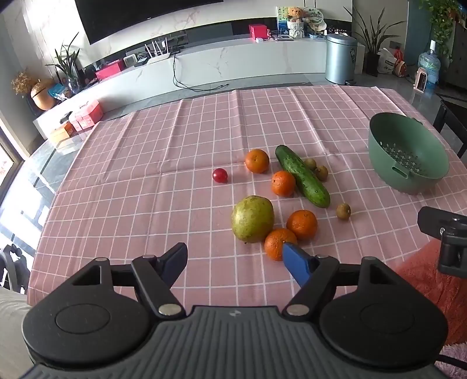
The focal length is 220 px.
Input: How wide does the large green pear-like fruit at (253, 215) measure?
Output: 6.0 cm
